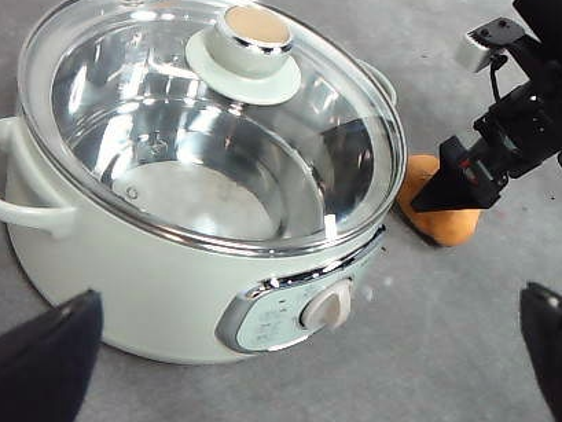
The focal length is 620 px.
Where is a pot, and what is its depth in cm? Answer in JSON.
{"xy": [138, 276], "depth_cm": 32.7}
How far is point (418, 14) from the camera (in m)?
0.889
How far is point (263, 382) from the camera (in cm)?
42.0
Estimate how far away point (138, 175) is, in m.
0.478
